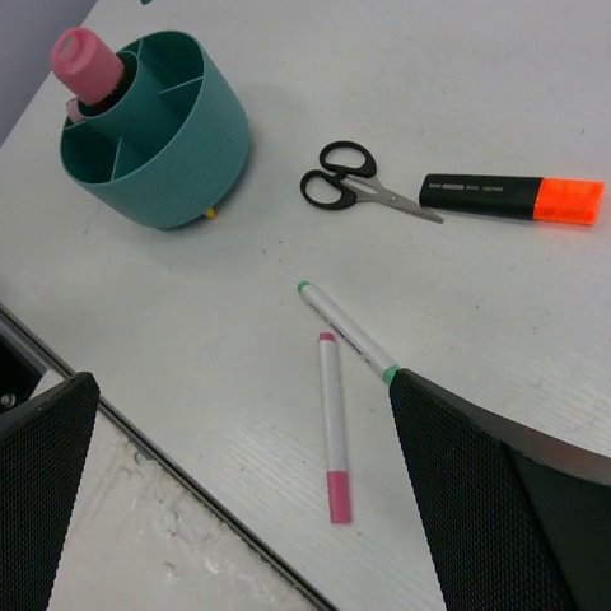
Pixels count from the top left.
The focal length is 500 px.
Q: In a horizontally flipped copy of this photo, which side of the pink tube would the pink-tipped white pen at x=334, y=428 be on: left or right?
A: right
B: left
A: B
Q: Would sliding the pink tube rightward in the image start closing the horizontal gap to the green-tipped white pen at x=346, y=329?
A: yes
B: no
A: A
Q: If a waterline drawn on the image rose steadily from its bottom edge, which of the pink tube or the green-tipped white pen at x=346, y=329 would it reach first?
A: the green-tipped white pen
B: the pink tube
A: A
